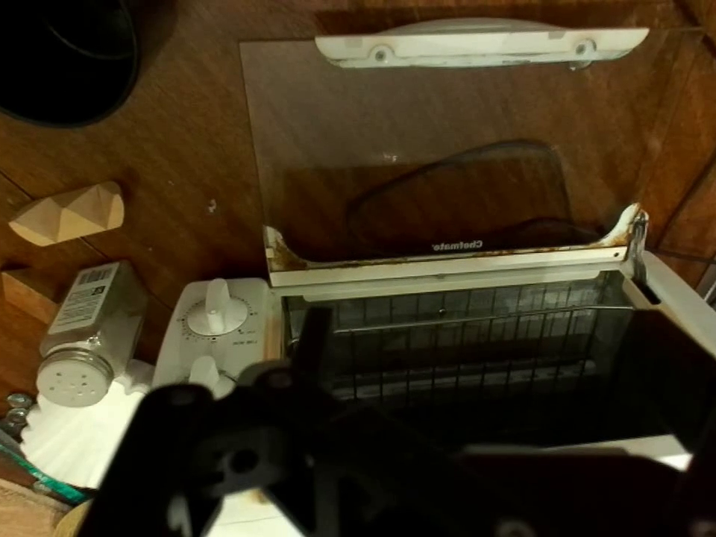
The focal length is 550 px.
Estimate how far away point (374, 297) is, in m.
0.419
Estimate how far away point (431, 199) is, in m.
0.414
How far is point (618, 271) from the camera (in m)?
0.423
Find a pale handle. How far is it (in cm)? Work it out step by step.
Pixel: (482, 46)
Edge pixels: (315, 44), (643, 41)
Span in pixels = √((643 - 315)² + (44 - 41)²) = 328 px
Actual span ≈ 19.3 cm
Depth = focal length · actual span / span in pixels = 550 · 19.3 / 328 = 32.4 cm
